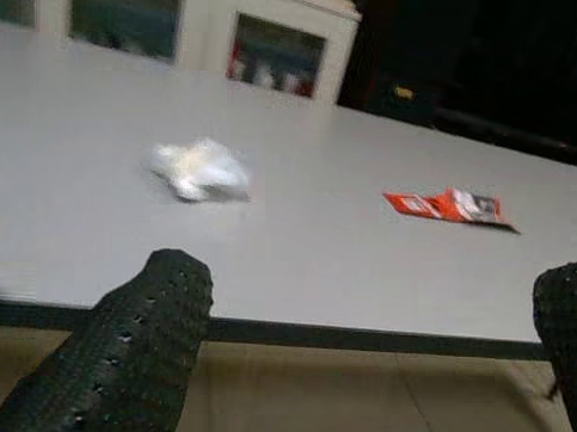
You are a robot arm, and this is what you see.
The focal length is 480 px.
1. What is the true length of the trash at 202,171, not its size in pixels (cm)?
It's 7.3 centimetres long.
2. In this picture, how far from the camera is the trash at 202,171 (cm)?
I'd say 35.9 centimetres.
